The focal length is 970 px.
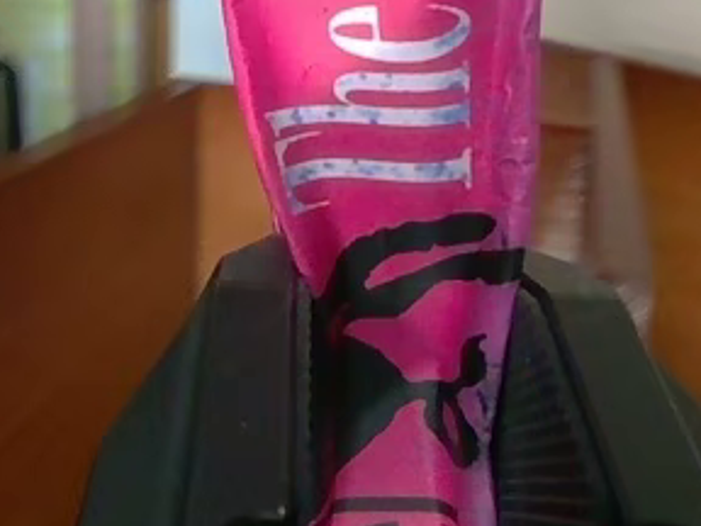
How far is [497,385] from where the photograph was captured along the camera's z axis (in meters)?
0.08

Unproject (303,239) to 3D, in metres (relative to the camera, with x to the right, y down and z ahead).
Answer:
(-0.004, -0.002, 0.079)

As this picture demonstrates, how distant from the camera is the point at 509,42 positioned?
7.5cm

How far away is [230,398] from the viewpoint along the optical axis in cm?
6.7

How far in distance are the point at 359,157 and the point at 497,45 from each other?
1.4 centimetres

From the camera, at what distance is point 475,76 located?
7.5 centimetres

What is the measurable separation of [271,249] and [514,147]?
0.074 feet

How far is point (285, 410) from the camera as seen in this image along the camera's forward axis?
67mm

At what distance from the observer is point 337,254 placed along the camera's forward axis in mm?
78

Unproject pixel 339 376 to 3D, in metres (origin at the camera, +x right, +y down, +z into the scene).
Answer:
(-0.001, 0.009, 0.080)

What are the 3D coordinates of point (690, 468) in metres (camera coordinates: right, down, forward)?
(0.023, 0.014, 0.067)

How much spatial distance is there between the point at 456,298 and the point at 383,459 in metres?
0.01

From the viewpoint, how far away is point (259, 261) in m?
0.08

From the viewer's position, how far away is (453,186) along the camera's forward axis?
0.08 meters

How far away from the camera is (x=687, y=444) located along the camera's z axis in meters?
0.07
